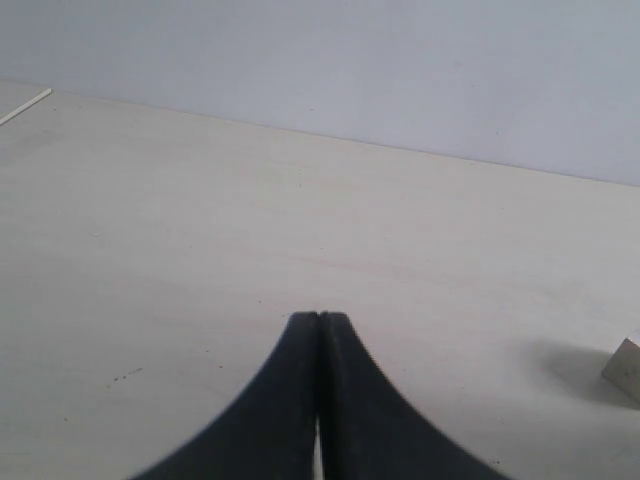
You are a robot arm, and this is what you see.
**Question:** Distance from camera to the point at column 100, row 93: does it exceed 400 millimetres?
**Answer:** yes

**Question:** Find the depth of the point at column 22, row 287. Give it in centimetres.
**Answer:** 36.6

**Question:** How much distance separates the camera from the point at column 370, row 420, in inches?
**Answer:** 2.9

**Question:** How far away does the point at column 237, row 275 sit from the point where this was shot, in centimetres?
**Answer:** 41.3

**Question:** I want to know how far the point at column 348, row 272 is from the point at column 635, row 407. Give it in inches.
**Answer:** 9.3

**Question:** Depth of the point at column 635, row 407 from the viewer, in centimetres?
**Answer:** 36.1

